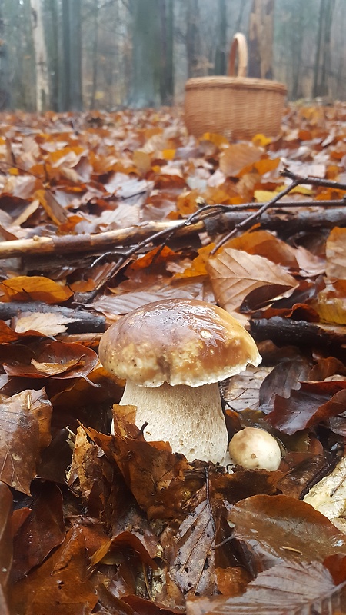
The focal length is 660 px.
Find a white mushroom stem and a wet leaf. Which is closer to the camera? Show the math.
White mushroom stem: at (181, 418), depth ≈ 38.4 cm
Wet leaf: at (33, 533), depth ≈ 33.3 cm
Depths: 33.3 < 38.4
Closer to the camera: wet leaf
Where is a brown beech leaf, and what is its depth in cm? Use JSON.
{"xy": [109, 498], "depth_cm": 35.4}
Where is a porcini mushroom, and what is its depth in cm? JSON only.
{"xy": [179, 371], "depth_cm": 35.3}
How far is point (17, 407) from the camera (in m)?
0.37
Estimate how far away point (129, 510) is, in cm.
35.9
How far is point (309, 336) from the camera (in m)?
0.47
